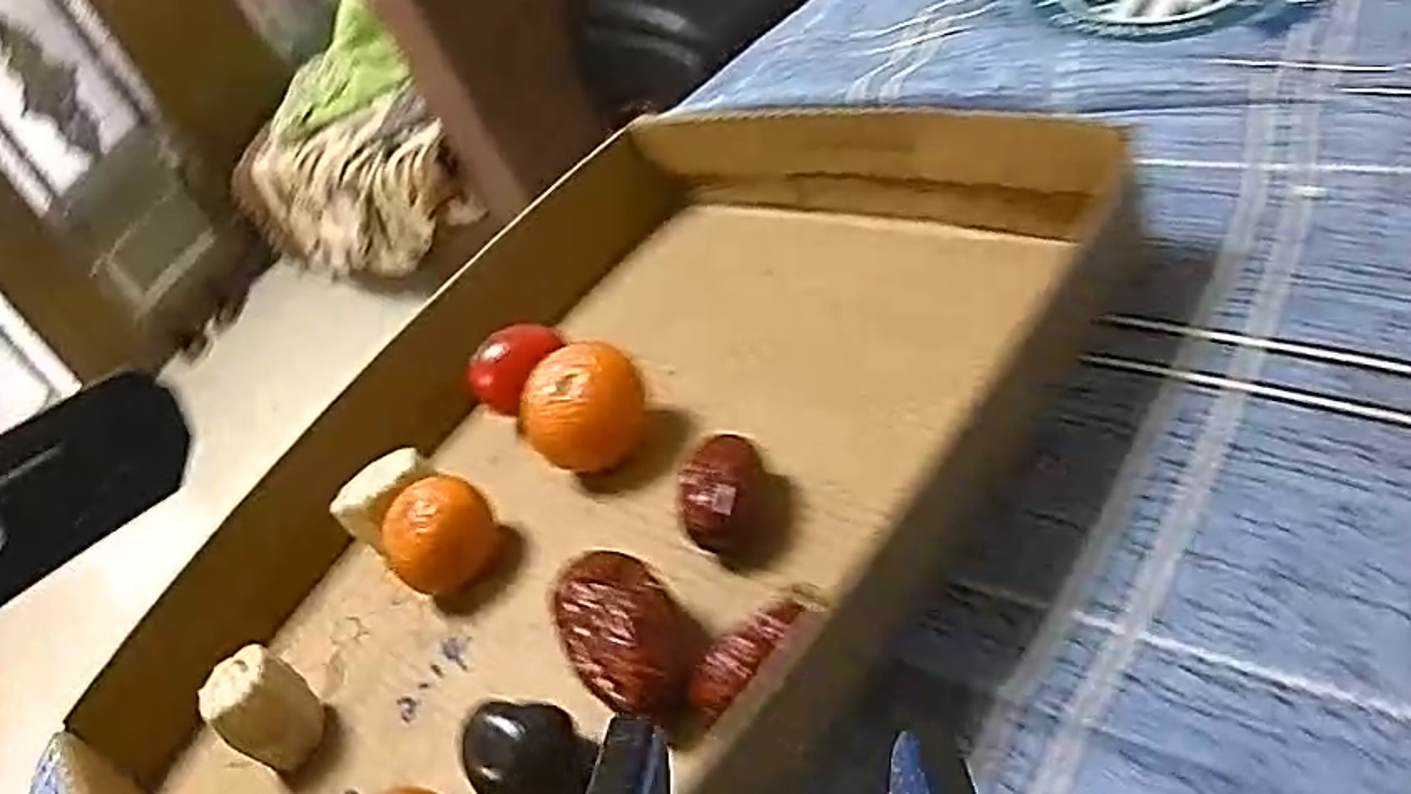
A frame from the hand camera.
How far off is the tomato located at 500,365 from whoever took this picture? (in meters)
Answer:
Estimated at 0.303 m.
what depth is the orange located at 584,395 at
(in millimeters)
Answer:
About 268 mm from the camera.
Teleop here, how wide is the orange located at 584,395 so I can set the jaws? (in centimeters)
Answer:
Approximately 3.5 cm.
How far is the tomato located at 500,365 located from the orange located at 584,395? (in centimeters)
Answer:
It's about 4.9 cm.
